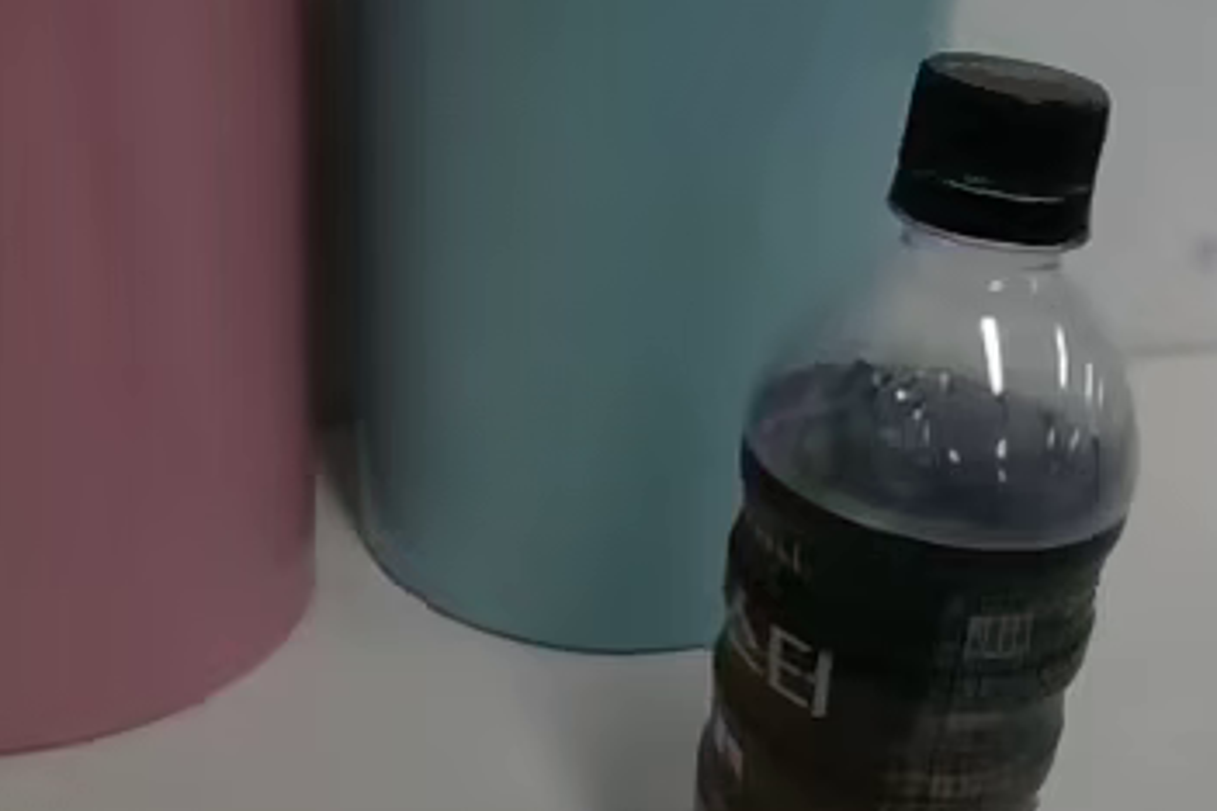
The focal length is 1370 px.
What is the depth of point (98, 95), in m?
0.251
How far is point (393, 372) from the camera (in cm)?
35.8
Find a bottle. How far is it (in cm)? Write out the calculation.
Pixel: (927, 521)
Opposite edges: (744, 502), (1094, 589)
Apparent span = √((1094 - 744)² + (589 - 502)²) = 361 px
Actual span ≈ 6.1 cm
Depth = focal length · actual span / apparent span = 1370 · 6.1 / 361 = 23.1 cm
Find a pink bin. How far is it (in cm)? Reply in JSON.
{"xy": [147, 466], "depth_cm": 29.5}
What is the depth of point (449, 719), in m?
0.347
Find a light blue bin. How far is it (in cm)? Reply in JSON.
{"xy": [615, 67], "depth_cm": 29.3}
